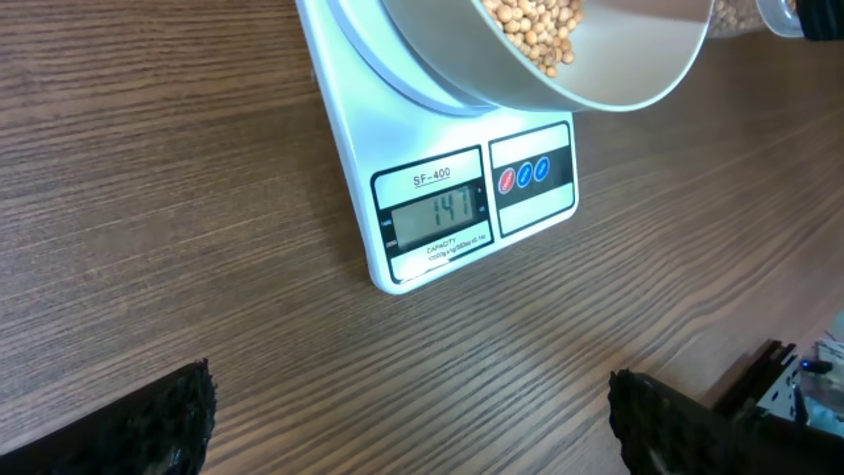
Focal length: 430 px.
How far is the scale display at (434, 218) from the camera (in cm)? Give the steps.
Actual span ~ 1.9 cm
Opposite edges: (428, 198), (439, 233)
Span in the image = sqrt((439 - 428)**2 + (233 - 198)**2) = 37 px
Depth = focal length * actual span / span in the image = 430 * 1.9 / 37 = 22.1 cm
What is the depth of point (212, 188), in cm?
17.8
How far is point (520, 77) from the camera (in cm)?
13.6
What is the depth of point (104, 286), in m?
0.160
